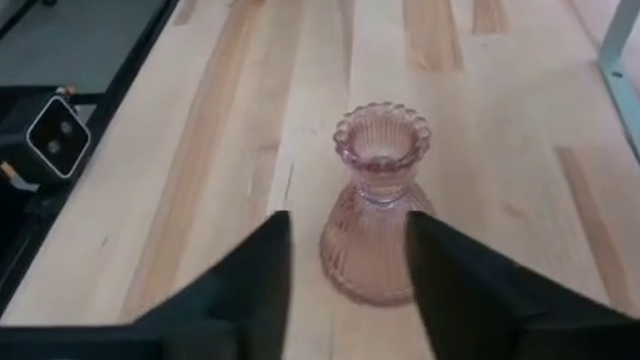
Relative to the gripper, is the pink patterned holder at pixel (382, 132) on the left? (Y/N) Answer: N
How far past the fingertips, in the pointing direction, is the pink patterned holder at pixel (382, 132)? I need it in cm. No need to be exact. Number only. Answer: 9
